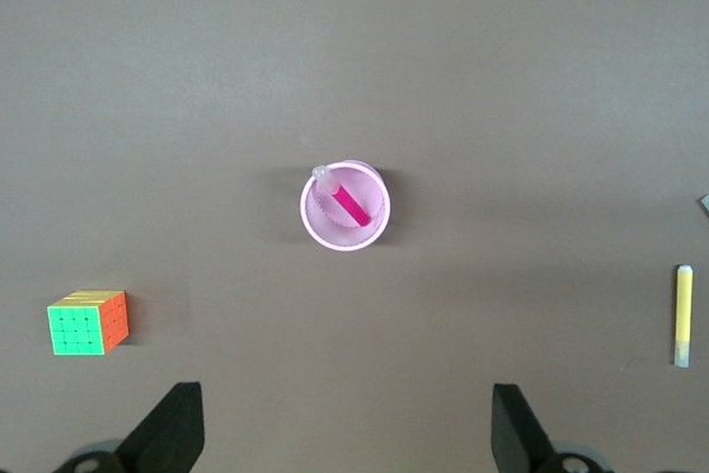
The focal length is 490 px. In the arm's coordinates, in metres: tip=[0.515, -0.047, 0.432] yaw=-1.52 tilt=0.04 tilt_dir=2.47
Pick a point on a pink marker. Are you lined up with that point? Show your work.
Pink marker: pixel (328, 183)
Spot straight below the gripper: (379, 237)
Offset right in the image ~ -0.047 m
Offset up in the image ~ 0.068 m
Image right, in the arm's axes = (cos(yaw), sin(yaw)) = (cos(-1.52), sin(-1.52)) = (0.051, -0.999)
Image up, in the arm's axes = (-sin(yaw), cos(yaw)) = (0.999, 0.051)
Move = offset right * image right + offset up * image up = -0.047 * (0.051, -0.999) + 0.068 * (0.999, 0.051) = (0.066, 0.050) m
Target = tip + move = (0.515, -0.047) + (0.066, 0.050) = (0.581, 0.003) m
Length of the move = sqrt(0.066**2 + 0.050**2) = 0.083 m
Lined up (within 0.02 m)? 0.083 >= 0.02, so no
